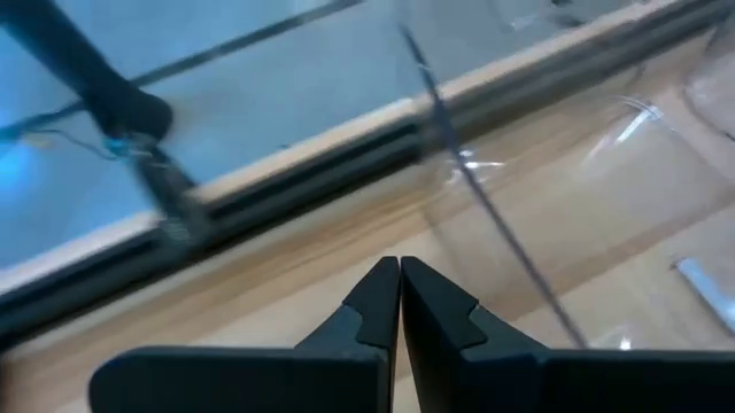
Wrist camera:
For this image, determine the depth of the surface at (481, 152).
Roughly 20.8 centimeters.
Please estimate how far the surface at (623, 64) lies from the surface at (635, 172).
roughly 7.9 centimeters
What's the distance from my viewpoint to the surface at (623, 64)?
I'd say 22.8 centimeters.
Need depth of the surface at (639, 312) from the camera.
I'd estimate 16.5 centimeters.
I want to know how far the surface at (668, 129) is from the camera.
20.6 centimeters, roughly.
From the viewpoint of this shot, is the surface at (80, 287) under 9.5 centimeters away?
No
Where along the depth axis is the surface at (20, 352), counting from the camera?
The surface at (20, 352) sits about 18.1 centimeters away.
